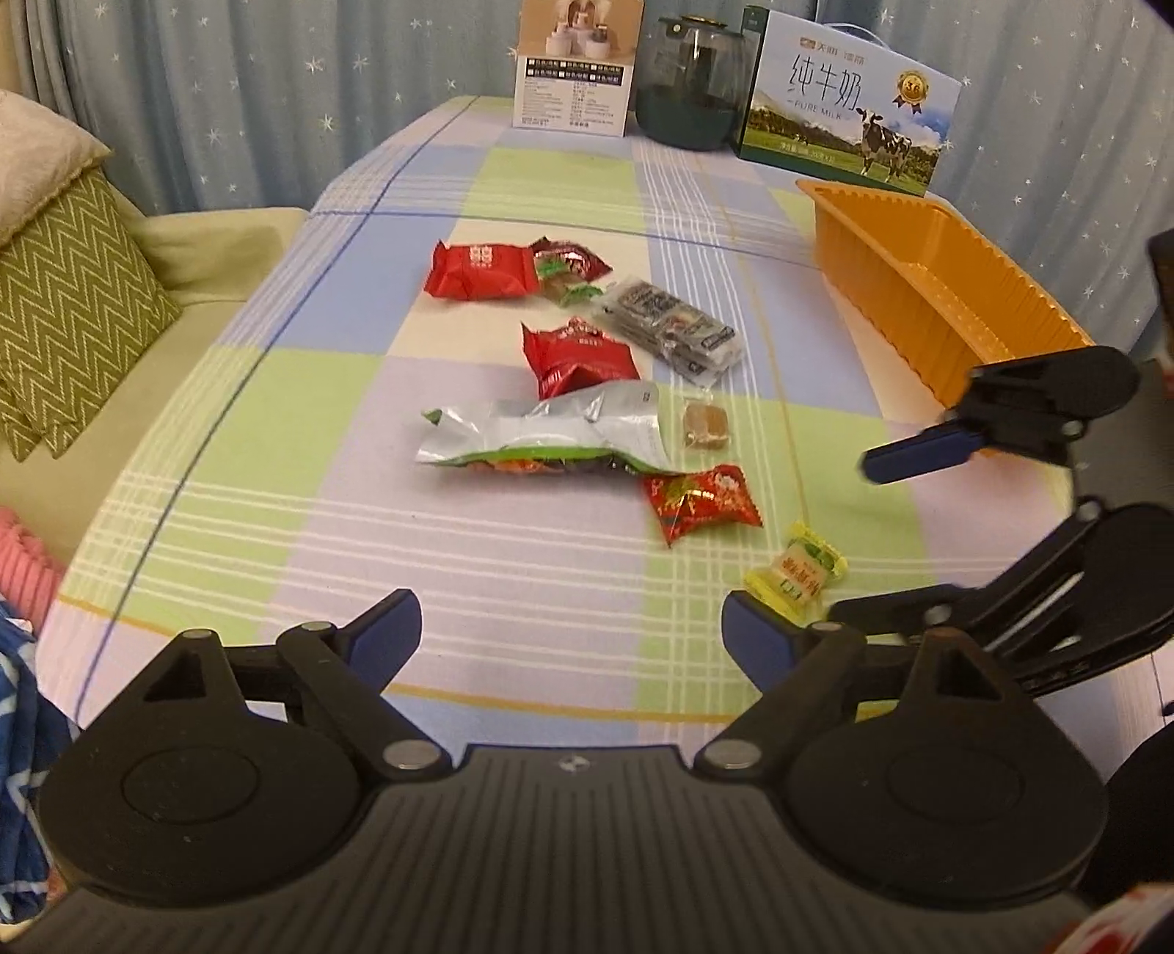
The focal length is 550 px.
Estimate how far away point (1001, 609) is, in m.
0.124
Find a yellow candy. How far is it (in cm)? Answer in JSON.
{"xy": [795, 573], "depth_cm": 20.8}
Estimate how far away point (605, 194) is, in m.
0.440
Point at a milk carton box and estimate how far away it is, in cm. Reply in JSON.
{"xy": [851, 110], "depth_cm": 49.6}
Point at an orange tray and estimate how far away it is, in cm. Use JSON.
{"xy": [946, 293], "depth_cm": 41.4}
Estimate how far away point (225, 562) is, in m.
0.198
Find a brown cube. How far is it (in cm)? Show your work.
Pixel: (706, 424)
Edges: (705, 402), (705, 449)
Size in pixels = 449 - 402 = 47 px
Real size ≈ 2.4 cm
Distance = focal length · real size / size in pixels = 550 · 2.4 / 47 = 28.1 cm
